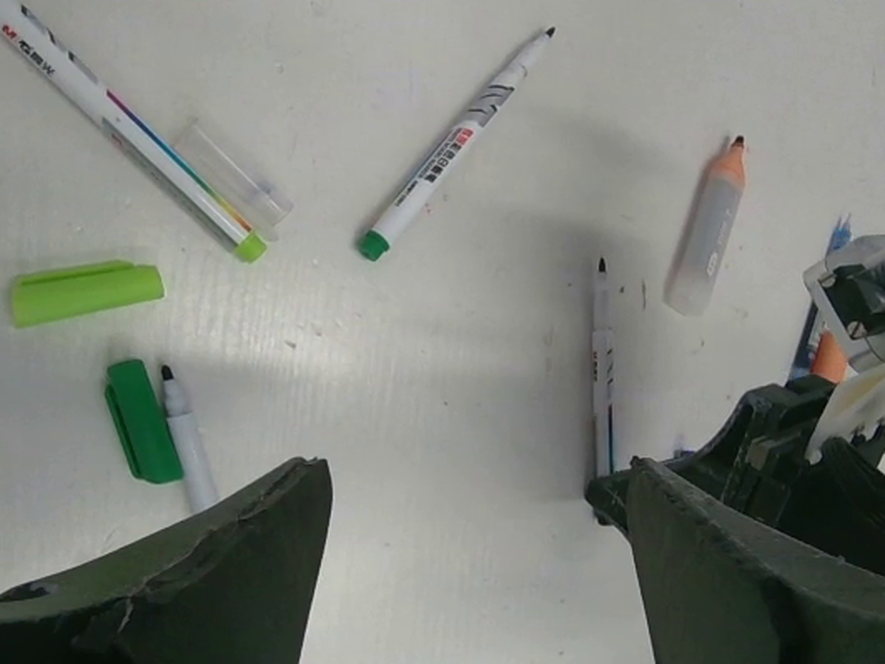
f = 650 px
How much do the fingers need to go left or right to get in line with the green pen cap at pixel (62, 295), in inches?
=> left by 4.9
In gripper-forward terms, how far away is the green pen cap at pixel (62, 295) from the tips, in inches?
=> 2.5
